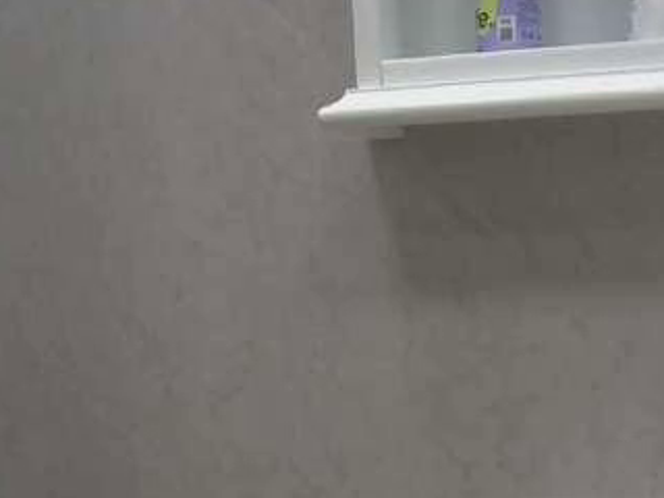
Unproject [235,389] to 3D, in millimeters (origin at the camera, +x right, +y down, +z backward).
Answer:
(-83, 123, -716)

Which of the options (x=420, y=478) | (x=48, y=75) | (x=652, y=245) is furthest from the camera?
(x=48, y=75)

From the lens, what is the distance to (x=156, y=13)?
714 millimetres

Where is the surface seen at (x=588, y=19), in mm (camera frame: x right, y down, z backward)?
(190, -168, -612)

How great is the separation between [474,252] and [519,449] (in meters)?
0.165

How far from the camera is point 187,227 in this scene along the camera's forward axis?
2.355 ft

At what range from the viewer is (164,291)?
0.728 m

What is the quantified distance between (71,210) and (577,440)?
47.6cm

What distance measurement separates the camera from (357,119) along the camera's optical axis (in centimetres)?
54.3

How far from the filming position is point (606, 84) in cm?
50.0

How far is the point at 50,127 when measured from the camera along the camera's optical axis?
2.454ft

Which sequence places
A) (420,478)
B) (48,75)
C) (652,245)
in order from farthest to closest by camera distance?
(48,75) > (420,478) > (652,245)

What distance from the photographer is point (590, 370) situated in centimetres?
62.7

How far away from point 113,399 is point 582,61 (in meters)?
0.495

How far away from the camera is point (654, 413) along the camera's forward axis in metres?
0.615

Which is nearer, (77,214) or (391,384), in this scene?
(391,384)

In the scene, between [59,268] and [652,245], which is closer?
[652,245]

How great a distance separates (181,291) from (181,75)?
0.588 ft

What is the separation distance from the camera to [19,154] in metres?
0.759

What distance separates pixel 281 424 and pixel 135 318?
15.9cm

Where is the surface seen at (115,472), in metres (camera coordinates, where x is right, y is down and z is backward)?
(-0.199, 0.206, -0.756)

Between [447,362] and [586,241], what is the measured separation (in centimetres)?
14.6

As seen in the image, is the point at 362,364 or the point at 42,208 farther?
the point at 42,208
